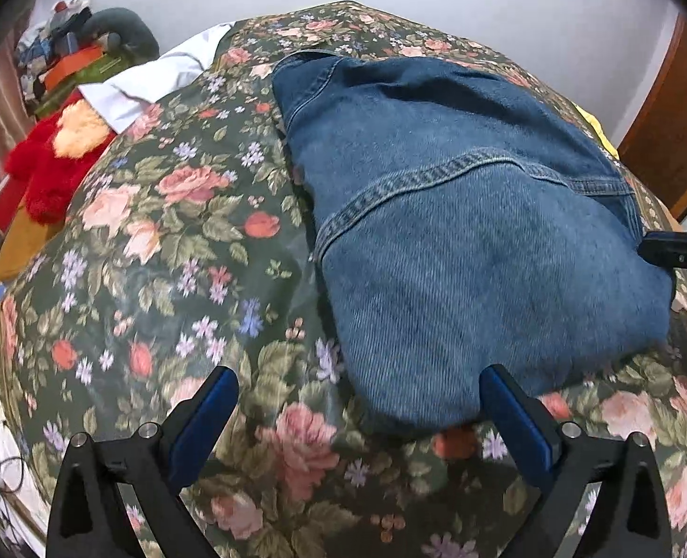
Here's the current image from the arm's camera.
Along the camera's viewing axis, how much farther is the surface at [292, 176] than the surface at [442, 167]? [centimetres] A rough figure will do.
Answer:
13 cm
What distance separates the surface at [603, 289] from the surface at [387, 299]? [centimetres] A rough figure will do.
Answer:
10 cm
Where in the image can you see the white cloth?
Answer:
[150, 83]
